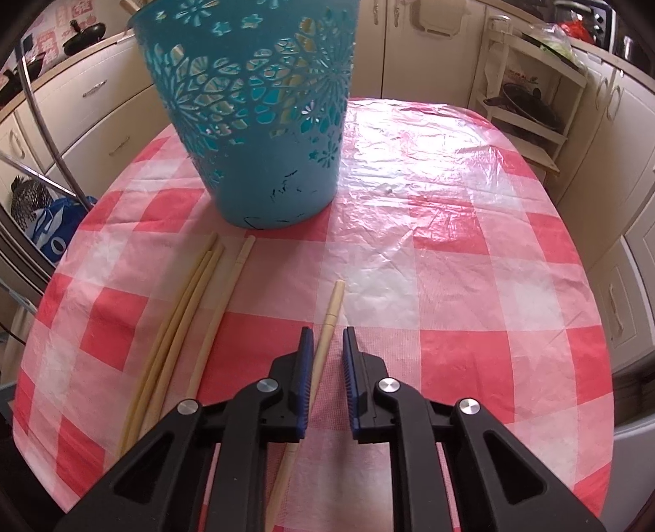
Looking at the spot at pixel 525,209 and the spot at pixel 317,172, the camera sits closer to the spot at pixel 317,172.
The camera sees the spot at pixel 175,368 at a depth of twelve centimetres.
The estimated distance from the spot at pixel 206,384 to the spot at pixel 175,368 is two centimetres.
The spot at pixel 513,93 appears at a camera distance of sixty-one centimetres.
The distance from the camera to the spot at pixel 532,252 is fifteen centimetres.
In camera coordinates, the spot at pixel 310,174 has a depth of fifteen centimetres.
